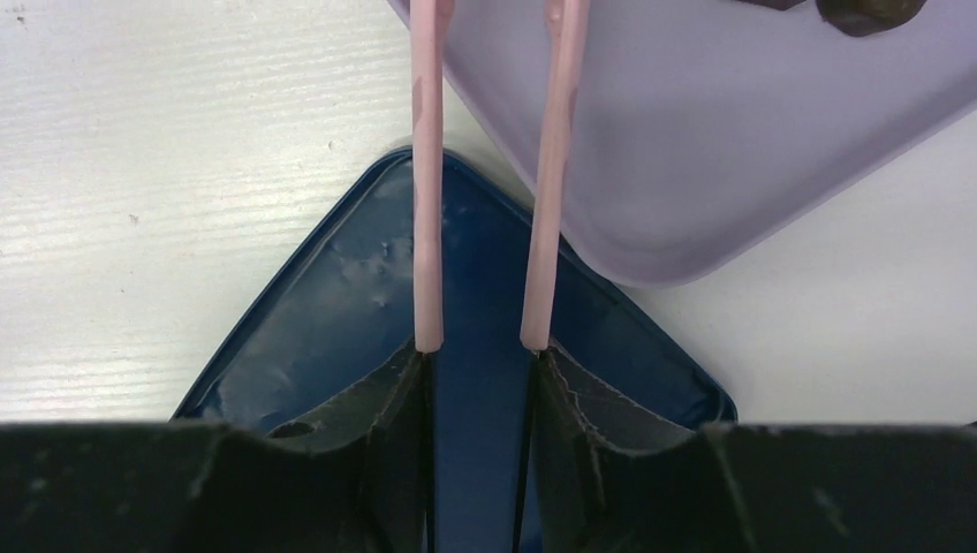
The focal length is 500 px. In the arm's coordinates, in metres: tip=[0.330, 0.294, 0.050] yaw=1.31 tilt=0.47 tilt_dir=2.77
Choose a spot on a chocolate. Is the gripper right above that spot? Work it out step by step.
Chocolate: pixel (853, 22)
Spot straight below the gripper: (476, 280)
Error right in the image ~ 0.110 m
Error up in the image ~ 0.085 m
Image right, in the arm's axes = (cos(yaw), sin(yaw)) = (cos(1.31), sin(1.31)) = (0.258, 0.966)
Image up, in the arm's axes = (-sin(yaw), cos(yaw)) = (-0.966, 0.258)
Move = error right * image right + error up * image up = 0.110 * (0.258, 0.966) + 0.085 * (-0.966, 0.258) = (-0.054, 0.128) m
Goal = tip + move = (0.330, 0.294) + (-0.054, 0.128) = (0.276, 0.422) m
Length of the move = sqrt((-0.054)**2 + 0.128**2) = 0.139 m
Lined up (within 0.02 m)? 0.139 >= 0.02, so no
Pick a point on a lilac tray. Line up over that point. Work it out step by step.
Lilac tray: pixel (748, 108)
Spot straight below the gripper: (476, 280)
Error right in the image ~ 0.090 m
Error up in the image ~ 0.060 m
Image right, in the arm's axes = (cos(yaw), sin(yaw)) = (cos(1.31), sin(1.31)) = (0.258, 0.966)
Image up, in the arm's axes = (-sin(yaw), cos(yaw)) = (-0.966, 0.258)
Move = error right * image right + error up * image up = 0.090 * (0.258, 0.966) + 0.060 * (-0.966, 0.258) = (-0.035, 0.102) m
Goal = tip + move = (0.330, 0.294) + (-0.035, 0.102) = (0.295, 0.396) m
Length of the move = sqrt((-0.035)**2 + 0.102**2) = 0.108 m
Lined up already (within 0.02 m)? 0.108 >= 0.02, so no
